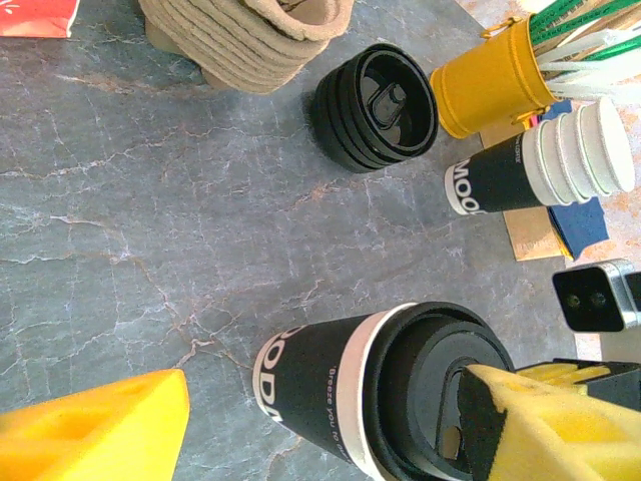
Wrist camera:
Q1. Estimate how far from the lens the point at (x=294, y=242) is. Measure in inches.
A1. approx. 11.8 inches

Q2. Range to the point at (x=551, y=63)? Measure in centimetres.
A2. approx. 41.4 centimetres

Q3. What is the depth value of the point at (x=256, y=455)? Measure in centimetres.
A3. approx. 25.1 centimetres

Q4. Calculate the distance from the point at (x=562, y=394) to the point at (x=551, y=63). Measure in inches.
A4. approx. 17.8 inches

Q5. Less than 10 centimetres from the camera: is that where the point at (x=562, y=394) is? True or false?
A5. true

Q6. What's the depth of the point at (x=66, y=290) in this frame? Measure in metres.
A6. approx. 0.199 metres

